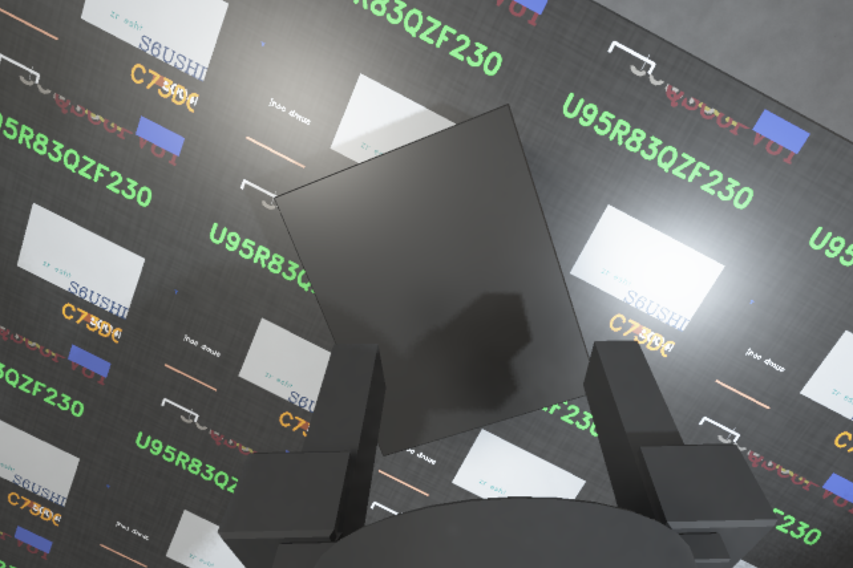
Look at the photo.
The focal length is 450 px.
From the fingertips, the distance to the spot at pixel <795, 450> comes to 0.230 m.
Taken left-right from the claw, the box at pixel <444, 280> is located 0.015 m left.
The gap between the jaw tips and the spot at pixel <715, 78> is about 0.199 m.
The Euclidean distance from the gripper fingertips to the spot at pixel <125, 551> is 0.334 m.
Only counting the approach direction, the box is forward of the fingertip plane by 0.060 m.
